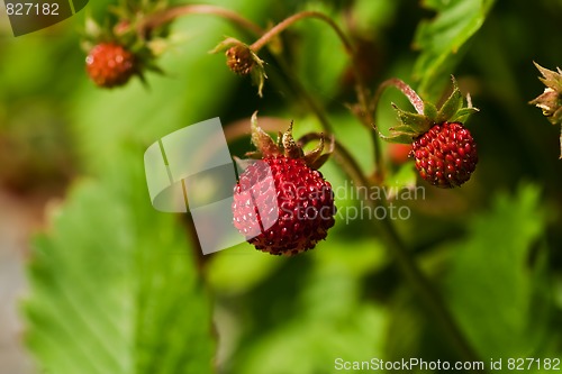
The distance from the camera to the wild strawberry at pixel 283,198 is 15.4 cm.
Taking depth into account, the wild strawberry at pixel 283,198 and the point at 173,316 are 4.9 cm apart.
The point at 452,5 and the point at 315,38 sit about 3.3 cm from each other.
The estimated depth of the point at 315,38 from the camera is 20.9 cm.
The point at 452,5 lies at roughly 18.3 cm from the camera.
